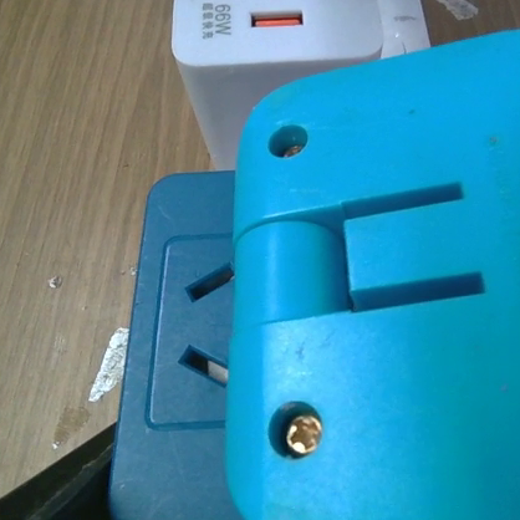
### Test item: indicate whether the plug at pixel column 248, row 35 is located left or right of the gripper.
left

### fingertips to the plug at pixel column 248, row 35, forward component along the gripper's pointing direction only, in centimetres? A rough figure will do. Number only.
6

